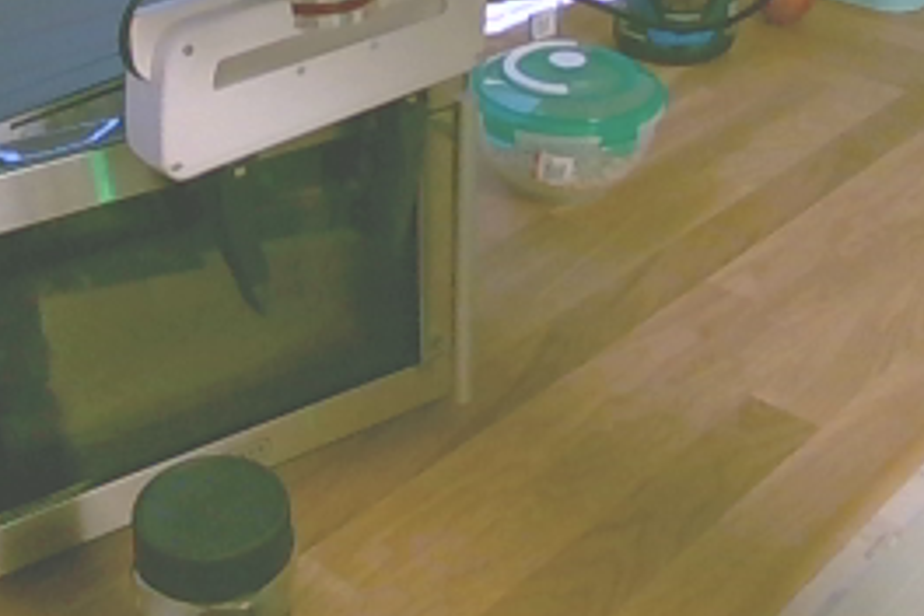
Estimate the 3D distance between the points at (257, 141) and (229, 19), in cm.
6.7
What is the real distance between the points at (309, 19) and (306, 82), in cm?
3.5
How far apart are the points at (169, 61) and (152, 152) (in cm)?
4.7
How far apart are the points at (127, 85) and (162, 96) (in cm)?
2.8
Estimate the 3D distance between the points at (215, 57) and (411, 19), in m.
0.116
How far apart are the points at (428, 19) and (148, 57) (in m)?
0.155
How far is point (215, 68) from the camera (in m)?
0.637
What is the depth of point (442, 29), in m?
0.720
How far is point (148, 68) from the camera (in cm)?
62.5
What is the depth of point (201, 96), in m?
0.634
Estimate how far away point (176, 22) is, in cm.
61.8
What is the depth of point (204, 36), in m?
0.623
